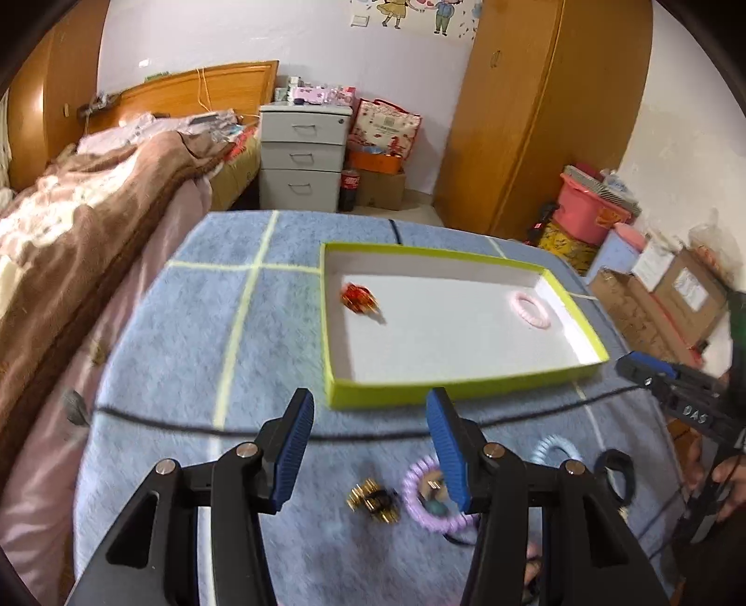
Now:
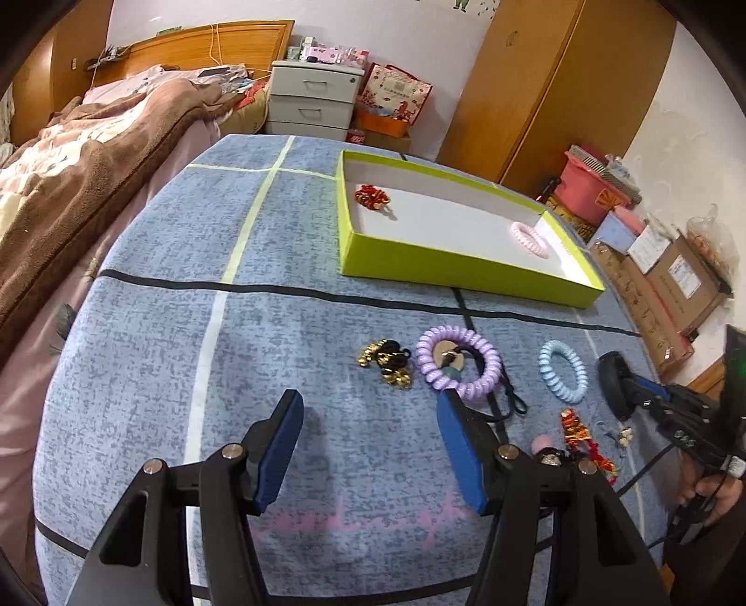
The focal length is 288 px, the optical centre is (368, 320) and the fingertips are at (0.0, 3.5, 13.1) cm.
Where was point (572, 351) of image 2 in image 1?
[571, 445]
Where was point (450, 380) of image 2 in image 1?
[435, 519]
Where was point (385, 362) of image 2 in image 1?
[373, 507]
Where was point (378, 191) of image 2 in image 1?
[365, 293]
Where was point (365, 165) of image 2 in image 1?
[351, 255]
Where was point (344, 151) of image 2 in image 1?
[328, 239]
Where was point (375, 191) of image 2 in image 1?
[361, 293]
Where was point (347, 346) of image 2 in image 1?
[336, 489]
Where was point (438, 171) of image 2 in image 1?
[431, 250]
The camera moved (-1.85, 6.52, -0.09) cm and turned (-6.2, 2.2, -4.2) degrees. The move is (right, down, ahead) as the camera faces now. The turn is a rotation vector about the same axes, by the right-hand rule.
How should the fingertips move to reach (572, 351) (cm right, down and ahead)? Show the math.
Match in image 1: (571, 445)
Lens distortion: too large to triangulate
Depth by eye ~ 19.2 cm
Right of the camera ~ 16.8 cm
Down from the camera ~ 2.5 cm
Offset = (right, down, depth) - fingertips = (16.8, 2.5, 19.2) - (0.0, 3.5, 13.1) = (16.8, -1.0, 6.1) cm
Is that point where the fingertips would close? no
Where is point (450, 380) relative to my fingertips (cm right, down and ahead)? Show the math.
Match in image 1: (435, 519)
Lens distortion: too large to triangulate
Depth by eye ~ 14.5 cm
Right of the camera ~ 4.3 cm
Down from the camera ~ 3.1 cm
Offset = (right, down, depth) - fingertips = (4.3, 3.1, 14.5) - (0.0, 3.5, 13.1) = (4.3, -0.4, 1.4) cm
Is that point where the fingertips would close? maybe
